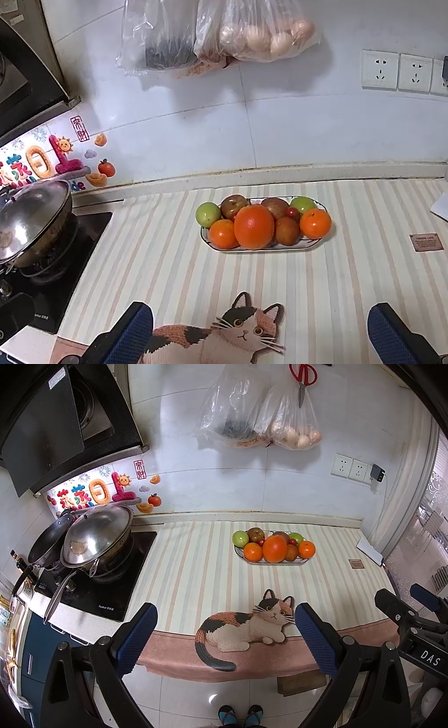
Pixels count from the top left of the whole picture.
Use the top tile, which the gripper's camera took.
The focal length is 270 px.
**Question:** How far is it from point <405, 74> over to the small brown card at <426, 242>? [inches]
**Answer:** 15.1 inches

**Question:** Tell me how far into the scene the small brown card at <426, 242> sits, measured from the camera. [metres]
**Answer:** 0.445 metres

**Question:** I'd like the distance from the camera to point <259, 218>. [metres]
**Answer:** 0.490 metres

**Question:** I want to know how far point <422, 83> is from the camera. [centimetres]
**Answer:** 47.5 centimetres

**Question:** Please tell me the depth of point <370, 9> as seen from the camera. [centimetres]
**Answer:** 41.6 centimetres

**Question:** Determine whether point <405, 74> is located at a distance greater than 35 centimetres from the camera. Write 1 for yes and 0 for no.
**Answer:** 1

